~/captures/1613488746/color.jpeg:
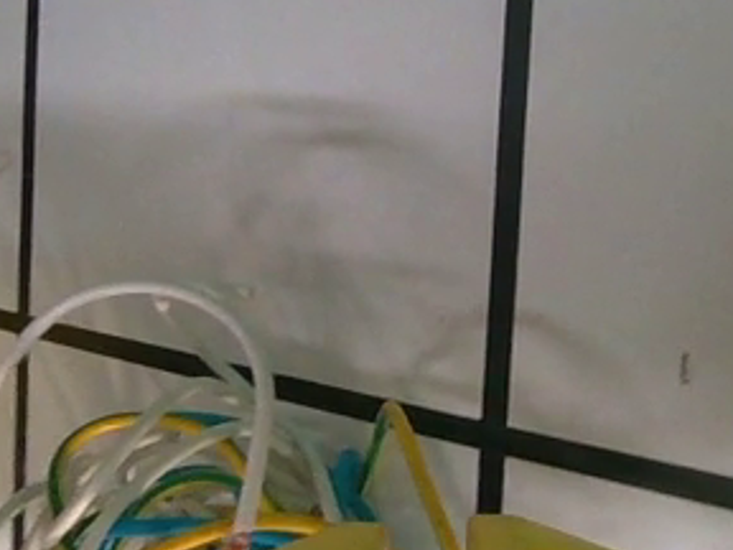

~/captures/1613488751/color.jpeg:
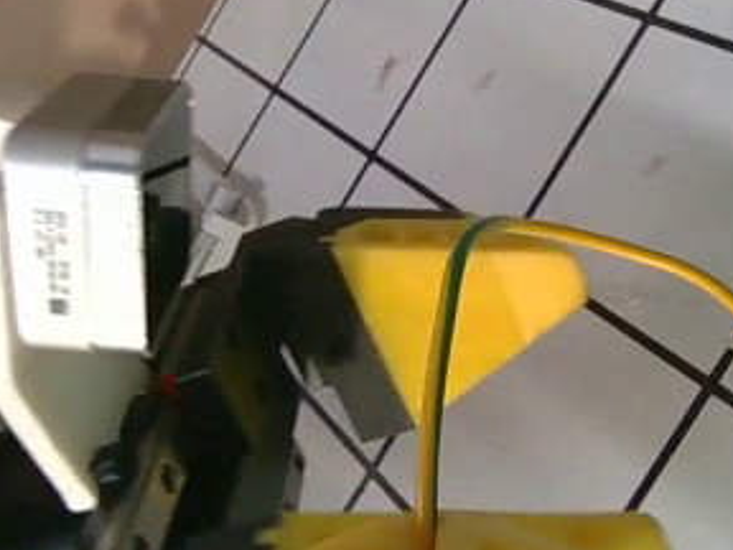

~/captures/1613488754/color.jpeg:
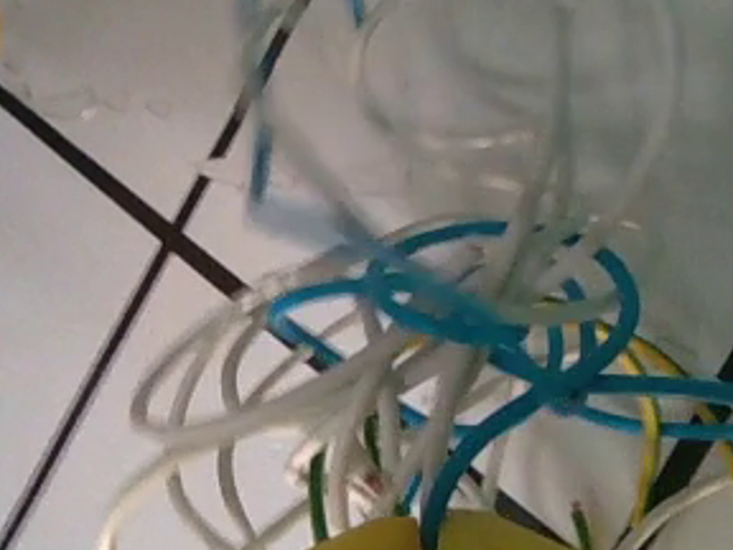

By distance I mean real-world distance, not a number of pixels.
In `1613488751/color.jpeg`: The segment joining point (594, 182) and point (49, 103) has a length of 23 centimetres.
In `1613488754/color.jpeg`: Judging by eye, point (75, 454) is 19 centimetres from the camera.
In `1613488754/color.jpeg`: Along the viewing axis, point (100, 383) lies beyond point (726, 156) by 6 centimetres.
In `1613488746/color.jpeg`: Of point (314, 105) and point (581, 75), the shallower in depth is point (581, 75).
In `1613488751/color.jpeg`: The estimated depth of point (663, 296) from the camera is 32 centimetres.
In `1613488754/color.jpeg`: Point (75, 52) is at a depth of 22 centimetres.
